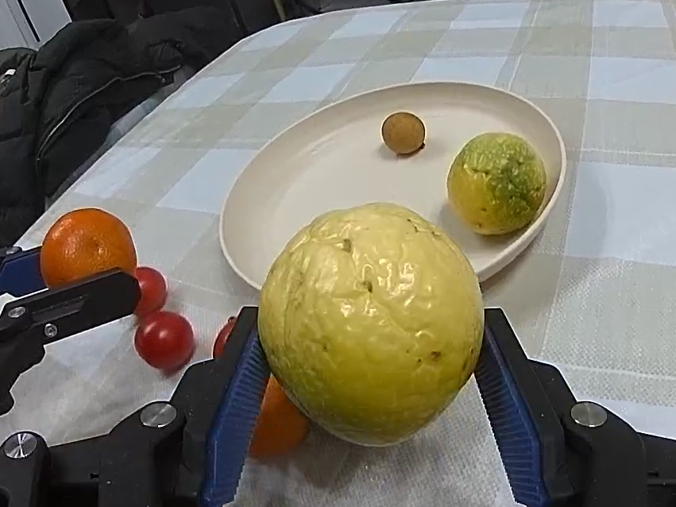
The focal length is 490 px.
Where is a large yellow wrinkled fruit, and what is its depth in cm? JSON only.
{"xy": [372, 318], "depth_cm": 9.6}
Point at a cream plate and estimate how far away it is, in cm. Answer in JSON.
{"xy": [324, 164], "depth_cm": 34.7}
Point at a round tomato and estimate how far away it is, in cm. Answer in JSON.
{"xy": [165, 335], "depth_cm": 22.7}
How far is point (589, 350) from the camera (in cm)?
18.8
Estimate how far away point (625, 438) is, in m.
0.067
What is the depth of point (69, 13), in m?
2.635
